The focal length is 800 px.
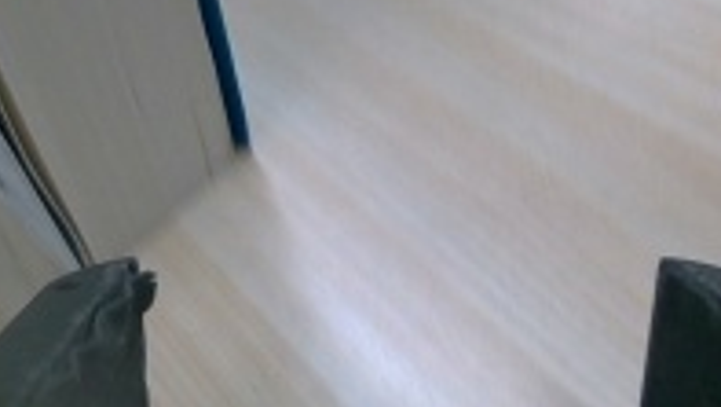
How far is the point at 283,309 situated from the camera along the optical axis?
0.136 metres

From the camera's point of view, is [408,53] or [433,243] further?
[408,53]

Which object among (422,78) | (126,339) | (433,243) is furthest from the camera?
(422,78)

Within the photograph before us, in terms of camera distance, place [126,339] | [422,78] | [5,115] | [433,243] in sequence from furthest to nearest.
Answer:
1. [422,78]
2. [433,243]
3. [5,115]
4. [126,339]

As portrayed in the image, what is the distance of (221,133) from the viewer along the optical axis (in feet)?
0.513

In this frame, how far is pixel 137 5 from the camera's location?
0.418 feet

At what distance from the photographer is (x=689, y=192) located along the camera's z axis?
14.3 centimetres

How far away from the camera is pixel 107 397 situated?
8.2 cm

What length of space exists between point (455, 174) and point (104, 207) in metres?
0.065

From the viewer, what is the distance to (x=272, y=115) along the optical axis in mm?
166

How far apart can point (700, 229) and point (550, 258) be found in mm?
26

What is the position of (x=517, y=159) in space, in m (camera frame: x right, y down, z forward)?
(0.029, -0.008, 0.152)

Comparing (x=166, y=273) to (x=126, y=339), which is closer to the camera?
(x=126, y=339)

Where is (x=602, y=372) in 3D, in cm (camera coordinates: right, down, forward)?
(3.7, 2.6, 12.3)

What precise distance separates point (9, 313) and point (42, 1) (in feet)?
0.195

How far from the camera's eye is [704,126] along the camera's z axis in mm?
153

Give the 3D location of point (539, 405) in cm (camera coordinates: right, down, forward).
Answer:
(2.7, 3.1, 12.1)

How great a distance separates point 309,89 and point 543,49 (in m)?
0.050

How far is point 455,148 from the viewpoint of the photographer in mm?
155

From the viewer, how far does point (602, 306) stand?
130 millimetres

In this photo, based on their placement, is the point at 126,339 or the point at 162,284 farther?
the point at 162,284

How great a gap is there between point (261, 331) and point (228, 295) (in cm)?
1.0

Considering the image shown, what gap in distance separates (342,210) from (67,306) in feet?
0.237
